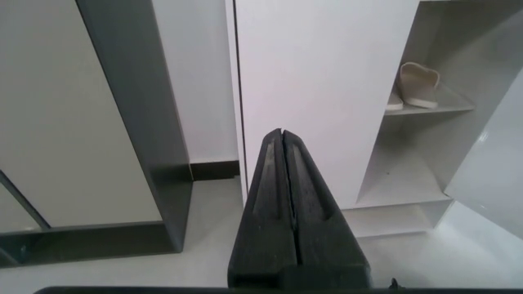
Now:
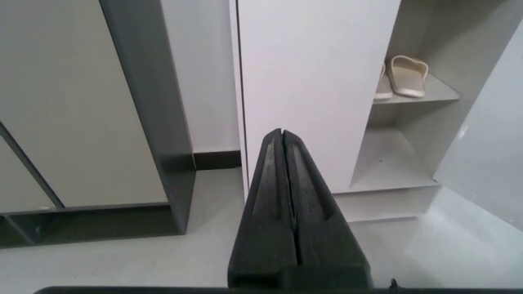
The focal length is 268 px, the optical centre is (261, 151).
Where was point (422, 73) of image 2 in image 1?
[433, 82]
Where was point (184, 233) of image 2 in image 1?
[180, 250]
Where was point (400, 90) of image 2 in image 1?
[410, 100]
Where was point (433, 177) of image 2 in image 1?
[444, 191]
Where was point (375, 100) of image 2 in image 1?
[386, 110]
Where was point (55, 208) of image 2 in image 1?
[40, 229]
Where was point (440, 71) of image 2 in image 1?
[450, 80]
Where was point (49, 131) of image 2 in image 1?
[30, 149]
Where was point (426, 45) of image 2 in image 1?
[437, 51]
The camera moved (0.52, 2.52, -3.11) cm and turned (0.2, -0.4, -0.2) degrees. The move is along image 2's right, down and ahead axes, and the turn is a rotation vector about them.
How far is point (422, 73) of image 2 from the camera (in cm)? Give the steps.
Match in image 1: (433, 82)
Lens distortion: small
Without the rotation = (433, 82) rotated by (-0.2, 0.4, 0.2) degrees = (436, 83)
Parallax in x = 436 - 422 = 14 px
Pixels from centre = 436 - 261 = 175 px
Depth = (focal length · move right - pixels from centre · move ahead) / parallax = (268 · 0.52 - 175 · (-3.11)) / 14 = (139.36 - (-544.25)) / 14 = 683.61 / 14 = 48.8 cm
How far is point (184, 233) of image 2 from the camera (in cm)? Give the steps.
Match in image 1: (180, 250)
Lens distortion: small
Without the rotation = (180, 250) rotated by (-0.2, 0.4, 0.2) degrees = (182, 251)
Parallax in y = 251 - 233 = 18 px
Pixels from centre = 251 - 151 = 100 px
Depth = (focal length · move down - pixels from centre · move ahead) / parallax = (268 · 2.52 - 100 · (-3.11)) / 18 = (675.36 - (-311)) / 18 = 986.36 / 18 = 54.8 cm
